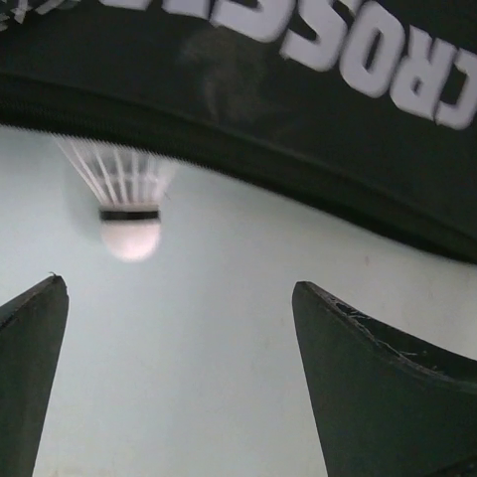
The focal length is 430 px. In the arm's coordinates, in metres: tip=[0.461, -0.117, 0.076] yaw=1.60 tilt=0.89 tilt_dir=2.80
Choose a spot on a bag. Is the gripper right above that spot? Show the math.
Bag: pixel (340, 101)
Where the gripper would land: (127, 268)
Gap right in the picture ≈ 0.116 m
Gap up in the picture ≈ 0.086 m
Picture right, in the arm's axes = (cos(yaw), sin(yaw)) = (cos(1.60), sin(1.60)) = (-0.029, 1.000)
Picture up, in the arm's axes = (-sin(yaw), cos(yaw)) = (-1.000, -0.029)
Move = gap right · picture right + gap up · picture up = 0.116 · (-0.029, 1.000) + 0.086 · (-1.000, -0.029) = (-0.089, 0.114) m
Target = tip + move = (0.461, -0.117) + (-0.089, 0.114) = (0.372, -0.003) m
Length of the move = √((-0.089)² + 0.114²) = 0.145 m
Lined up (within 0.02 m)? 0.145 ≥ 0.02, so no
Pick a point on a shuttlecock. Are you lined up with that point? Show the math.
Shuttlecock: pixel (126, 174)
Where the gripper would land: (127, 268)
Gap right in the picture ≈ -0.006 m
Gap up in the picture ≈ 0.043 m
Picture right, in the arm's axes = (cos(yaw), sin(yaw)) = (cos(1.60), sin(1.60)) = (-0.029, 1.000)
Picture up, in the arm's axes = (-sin(yaw), cos(yaw)) = (-1.000, -0.029)
Move = gap right · picture right + gap up · picture up = -0.006 · (-0.029, 1.000) + 0.043 · (-1.000, -0.029) = (-0.043, -0.007) m
Target = tip + move = (0.461, -0.117) + (-0.043, -0.007) = (0.418, -0.124) m
Length of the move = √((-0.043)² + (-0.007)²) = 0.044 m
Lined up (within 0.02 m)? 0.044 ≥ 0.02, so no
